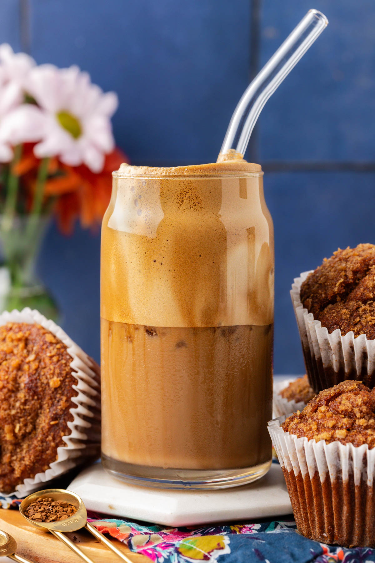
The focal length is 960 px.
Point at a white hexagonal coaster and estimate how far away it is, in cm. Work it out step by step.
Location: (182, 500)
Endpoints: (68, 488), (289, 503)
Size in pixels = sqrt((289 - 68)^2 + (503 - 488)^2) = 222 px
True size ≈ 9.3 cm
Distance = focal length * true size / size in pixels = 960 * 9.3 / 222 = 40.2 cm
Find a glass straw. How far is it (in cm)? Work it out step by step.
Location: (270, 81)
Endpoints: (217, 159), (317, 12)
Size in pixels = sqrt((317 - 217)^2 + (159 - 12)^2) = 178 px
True size ≈ 7.9 cm
Distance = focal length * true size / size in pixels = 960 * 7.9 / 178 = 42.6 cm
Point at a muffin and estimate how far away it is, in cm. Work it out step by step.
Location: (291, 396)
Endpoints: (273, 409), (308, 382)
Size in pixels = sqrt((308 - 273)^2 + (409 - 382)^2) = 44 px
True size ≈ 2.1 cm
Distance = focal length * true size / size in pixels = 960 * 2.1 / 44 = 45.8 cm
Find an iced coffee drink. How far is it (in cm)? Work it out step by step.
Location: (186, 325)
Endpoints: (186, 484), (188, 167)
Size in pixels = sqrt((188 - 186)^2 + (484 - 167)^2) = 317 px
True size ≈ 13.3 cm
Distance = focal length * true size / size in pixels = 960 * 13.3 / 317 = 40.3 cm
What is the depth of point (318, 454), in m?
0.37
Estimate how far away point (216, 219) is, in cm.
39.7
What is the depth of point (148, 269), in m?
0.40
